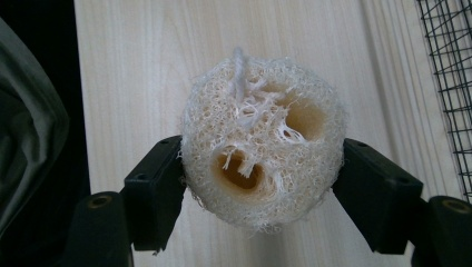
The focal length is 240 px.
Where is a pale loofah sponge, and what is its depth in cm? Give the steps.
Pixel: (264, 129)
Opposite edges: (244, 225), (278, 59)
Apparent span = sqrt((278 - 244)**2 + (225 - 59)**2) = 169 px
Real span ~ 5.0 cm
Distance from the camera = focal length * real span / apparent span = 240 * 5.0 / 169 = 7.1 cm
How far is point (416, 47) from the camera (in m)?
0.17
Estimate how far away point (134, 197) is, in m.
0.07
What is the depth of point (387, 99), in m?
0.16
